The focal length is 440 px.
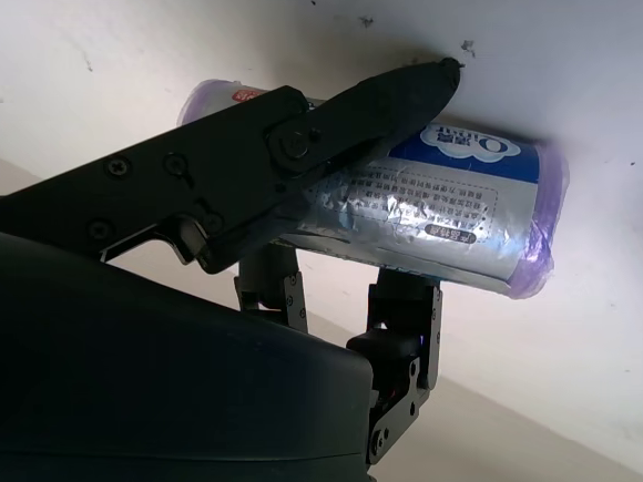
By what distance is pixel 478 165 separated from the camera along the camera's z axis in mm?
110

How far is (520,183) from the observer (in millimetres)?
108

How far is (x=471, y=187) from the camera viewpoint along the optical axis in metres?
0.109

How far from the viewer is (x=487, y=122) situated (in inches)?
5.32

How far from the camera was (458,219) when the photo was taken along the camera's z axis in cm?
11.0

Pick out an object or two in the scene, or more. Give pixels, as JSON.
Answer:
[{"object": "silver-and-purple foil roll", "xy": [422, 206]}]

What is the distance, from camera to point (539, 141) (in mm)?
131

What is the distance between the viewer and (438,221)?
0.110 m

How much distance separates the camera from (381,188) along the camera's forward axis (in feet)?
0.362
